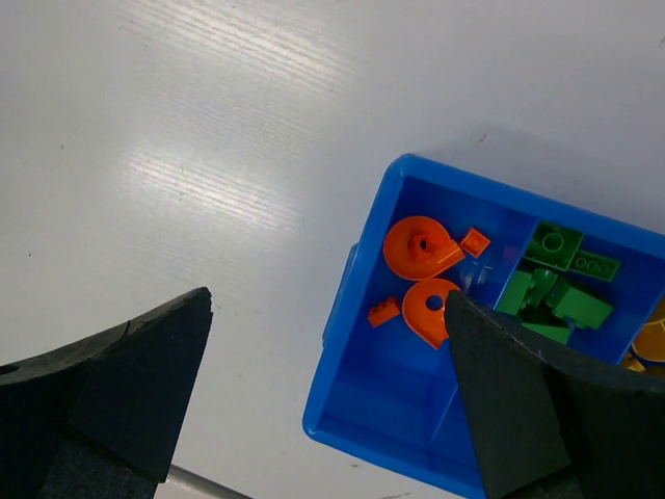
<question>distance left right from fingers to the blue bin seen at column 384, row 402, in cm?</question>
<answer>3.9 cm right</answer>
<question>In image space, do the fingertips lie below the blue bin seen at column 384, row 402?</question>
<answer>no</answer>
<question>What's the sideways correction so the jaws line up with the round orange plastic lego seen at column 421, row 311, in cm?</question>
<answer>6.5 cm right</answer>
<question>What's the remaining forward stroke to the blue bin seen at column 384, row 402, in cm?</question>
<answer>2.8 cm</answer>
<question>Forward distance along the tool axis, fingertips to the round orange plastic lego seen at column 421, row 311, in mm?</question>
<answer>79 mm</answer>
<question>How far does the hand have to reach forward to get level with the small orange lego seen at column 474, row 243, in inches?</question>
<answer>4.2 in</answer>
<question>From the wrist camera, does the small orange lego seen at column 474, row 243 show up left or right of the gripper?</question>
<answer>right</answer>
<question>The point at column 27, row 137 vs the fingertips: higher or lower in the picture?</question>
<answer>higher</answer>
